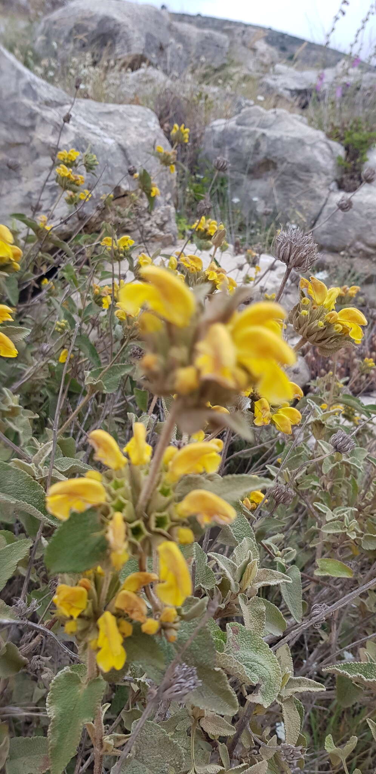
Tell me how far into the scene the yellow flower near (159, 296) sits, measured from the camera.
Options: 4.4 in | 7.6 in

7.6 in

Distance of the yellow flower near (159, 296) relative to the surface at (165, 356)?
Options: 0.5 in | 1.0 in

1.0 in

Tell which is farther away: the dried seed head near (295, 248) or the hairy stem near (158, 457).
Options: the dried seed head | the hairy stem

the dried seed head

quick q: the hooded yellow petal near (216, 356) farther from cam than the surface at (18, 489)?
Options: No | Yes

No

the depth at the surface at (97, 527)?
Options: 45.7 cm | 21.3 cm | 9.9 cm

21.3 cm

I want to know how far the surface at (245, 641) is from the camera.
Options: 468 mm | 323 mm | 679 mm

323 mm

